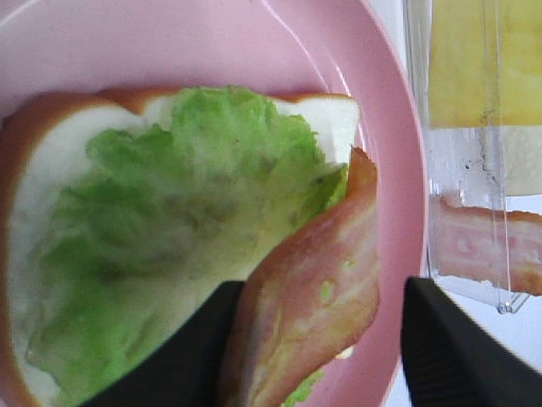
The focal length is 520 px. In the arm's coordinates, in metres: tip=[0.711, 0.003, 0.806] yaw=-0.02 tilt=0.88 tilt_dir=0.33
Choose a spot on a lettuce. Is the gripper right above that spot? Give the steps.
Lettuce: pixel (185, 199)
Spot straight below the gripper: (196, 275)
Offset right in the picture ≈ -0.004 m
Offset up in the picture ≈ 0.023 m
Picture right, in the arm's axes = (cos(yaw), sin(yaw)) = (cos(-0.02), sin(-0.02)) = (1.000, -0.020)
Picture up, in the arm's axes = (-sin(yaw), cos(yaw)) = (0.020, 1.000)
Move = offset right × picture right + offset up × picture up = -0.004 × (1.000, -0.020) + 0.023 × (0.020, 1.000) = (-0.004, 0.023) m
Target = tip + move = (0.711, 0.003) + (-0.004, 0.023) = (0.707, 0.026) m
Length of the move = √((-0.004)² + 0.023²) = 0.023 m
Lined up (within 0.02 m)? 0.023 ≥ 0.02, so no
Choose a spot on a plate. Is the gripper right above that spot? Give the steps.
Plate: pixel (269, 20)
Spot straight below the gripper: (196, 275)
Offset right in the picture ≈ 0.046 m
Offset up in the picture ≈ 0.082 m
Picture right, in the arm's axes = (cos(yaw), sin(yaw)) = (cos(-0.02), sin(-0.02)) = (1.000, -0.020)
Picture up, in the arm's axes = (-sin(yaw), cos(yaw)) = (0.020, 1.000)
Move = offset right × picture right + offset up × picture up = 0.046 × (1.000, -0.020) + 0.082 × (0.020, 1.000) = (0.048, 0.081) m
Target = tip + move = (0.711, 0.003) + (0.048, 0.081) = (0.759, 0.084) m
Length of the move = √(0.048² + 0.081²) = 0.094 m
Lined up (within 0.02 m)? 0.094 ≥ 0.02, so no
